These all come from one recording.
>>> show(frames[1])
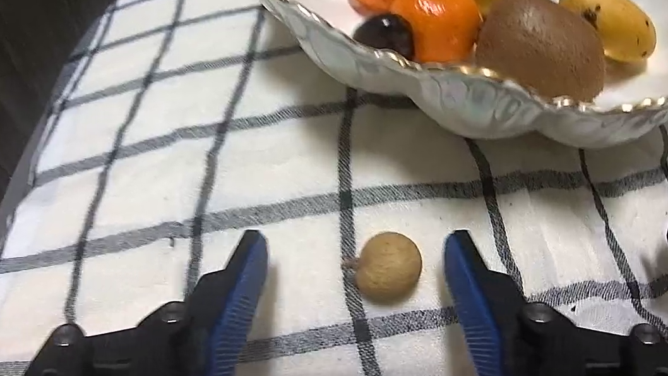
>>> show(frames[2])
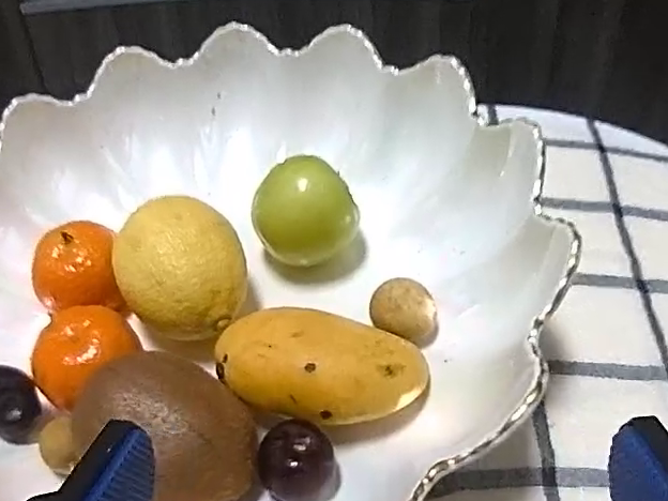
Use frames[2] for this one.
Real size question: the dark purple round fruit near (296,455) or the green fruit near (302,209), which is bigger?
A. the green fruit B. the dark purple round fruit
A.

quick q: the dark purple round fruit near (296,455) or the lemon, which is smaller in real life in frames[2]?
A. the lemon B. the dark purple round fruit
B.

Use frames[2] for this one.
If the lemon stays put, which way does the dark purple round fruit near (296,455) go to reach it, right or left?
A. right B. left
B.

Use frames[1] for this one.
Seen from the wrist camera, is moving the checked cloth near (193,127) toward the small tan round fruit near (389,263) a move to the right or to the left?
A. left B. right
B.

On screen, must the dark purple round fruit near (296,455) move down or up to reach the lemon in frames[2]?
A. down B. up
B.

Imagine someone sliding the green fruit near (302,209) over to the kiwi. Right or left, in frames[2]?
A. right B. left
B.

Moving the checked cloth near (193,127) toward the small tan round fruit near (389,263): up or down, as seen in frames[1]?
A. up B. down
B.

